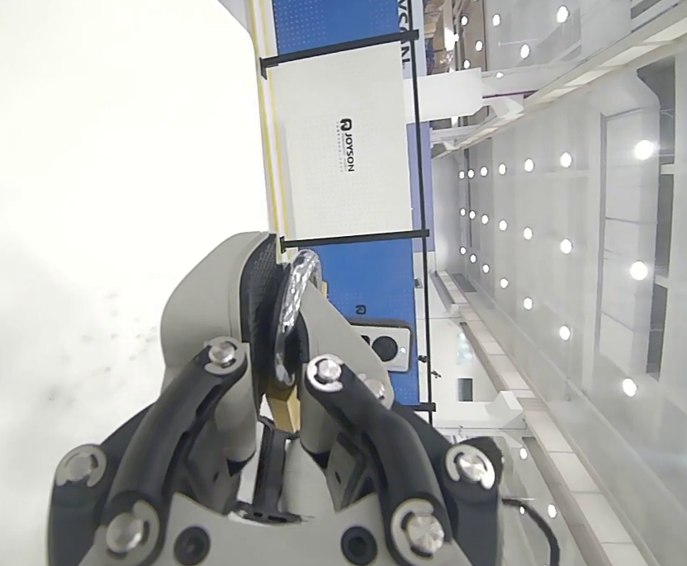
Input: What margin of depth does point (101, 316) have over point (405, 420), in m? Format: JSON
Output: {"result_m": 0.18}
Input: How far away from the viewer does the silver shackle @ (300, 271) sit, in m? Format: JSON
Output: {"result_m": 0.12}
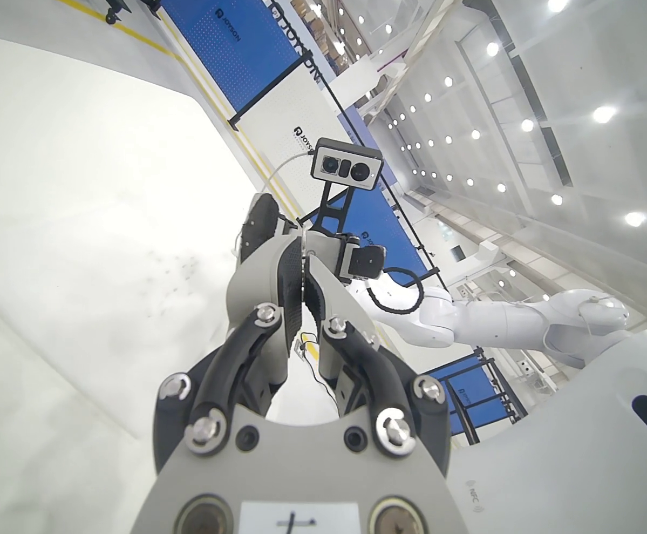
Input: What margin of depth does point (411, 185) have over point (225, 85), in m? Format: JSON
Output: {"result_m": 4.31}
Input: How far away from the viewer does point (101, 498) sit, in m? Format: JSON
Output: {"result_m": 0.16}
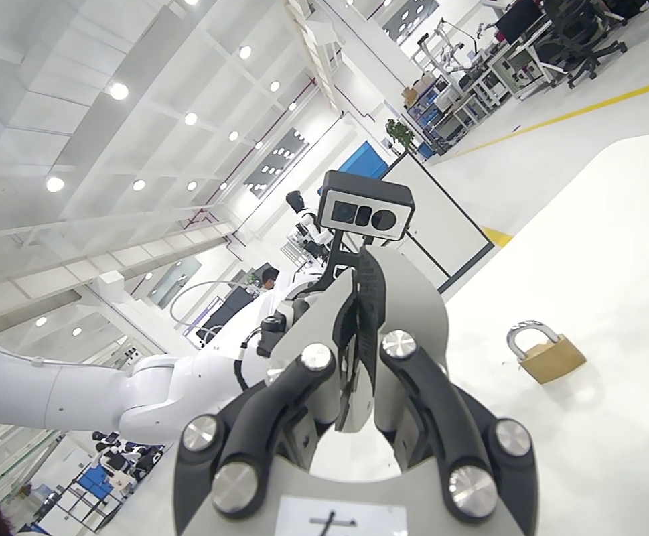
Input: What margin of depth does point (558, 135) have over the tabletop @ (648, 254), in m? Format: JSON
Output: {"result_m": 2.31}
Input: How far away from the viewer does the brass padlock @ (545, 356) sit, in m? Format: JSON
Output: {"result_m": 0.26}
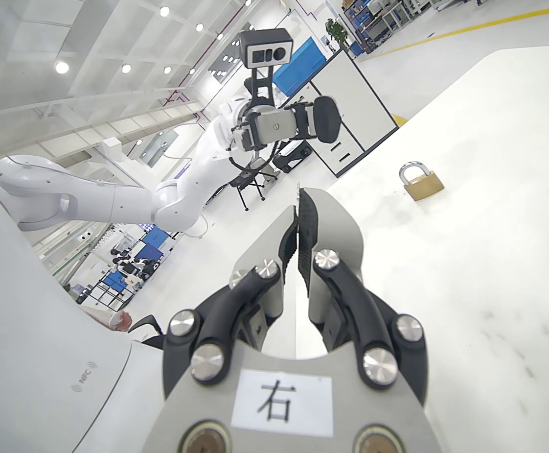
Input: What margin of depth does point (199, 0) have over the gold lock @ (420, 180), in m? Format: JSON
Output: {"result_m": 3.52}
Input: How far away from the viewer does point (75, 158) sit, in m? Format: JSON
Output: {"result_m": 3.99}
